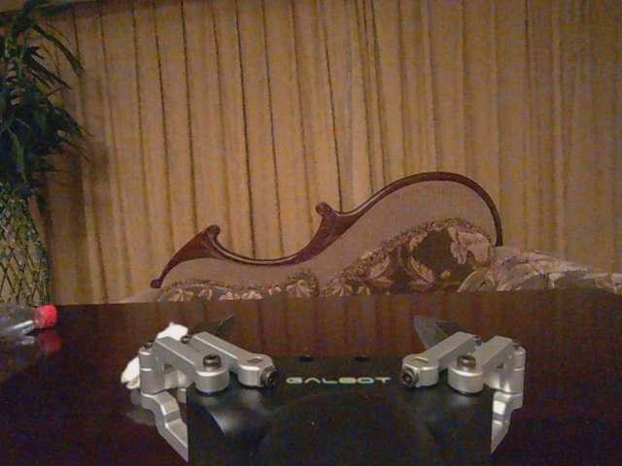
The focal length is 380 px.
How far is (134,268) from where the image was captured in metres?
2.530

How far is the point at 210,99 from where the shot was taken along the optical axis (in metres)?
2.368

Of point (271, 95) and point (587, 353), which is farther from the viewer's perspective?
point (271, 95)

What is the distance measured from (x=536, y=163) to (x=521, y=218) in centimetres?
33.2

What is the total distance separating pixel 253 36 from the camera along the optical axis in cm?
231.7

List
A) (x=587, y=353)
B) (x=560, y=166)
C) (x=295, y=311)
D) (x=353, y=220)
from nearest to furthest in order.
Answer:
(x=587, y=353), (x=295, y=311), (x=353, y=220), (x=560, y=166)

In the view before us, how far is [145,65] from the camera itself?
2.398 meters

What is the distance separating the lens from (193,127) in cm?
239.5

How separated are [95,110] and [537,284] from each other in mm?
2649

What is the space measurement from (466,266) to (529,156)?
1.164 metres

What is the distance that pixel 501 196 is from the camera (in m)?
2.245

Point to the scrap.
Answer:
(146, 354)

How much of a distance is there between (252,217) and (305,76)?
927mm

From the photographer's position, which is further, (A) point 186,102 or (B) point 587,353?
(A) point 186,102

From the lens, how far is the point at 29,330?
1.811ft

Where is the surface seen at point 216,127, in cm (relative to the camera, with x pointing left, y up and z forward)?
(56.8, 67.8, 237.8)

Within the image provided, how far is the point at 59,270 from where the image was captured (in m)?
2.575

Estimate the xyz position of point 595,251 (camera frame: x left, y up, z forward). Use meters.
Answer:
(-1.688, -0.096, 2.205)
